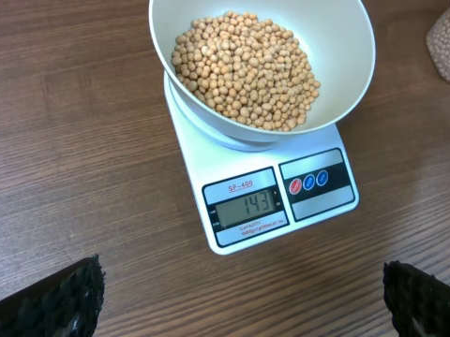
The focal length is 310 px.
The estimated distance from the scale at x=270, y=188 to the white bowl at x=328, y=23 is 6.1 inches.
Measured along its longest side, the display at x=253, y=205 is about 2.0 inches.
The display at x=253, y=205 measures 0.8 inches across.
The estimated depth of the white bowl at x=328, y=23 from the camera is 10.5 inches.
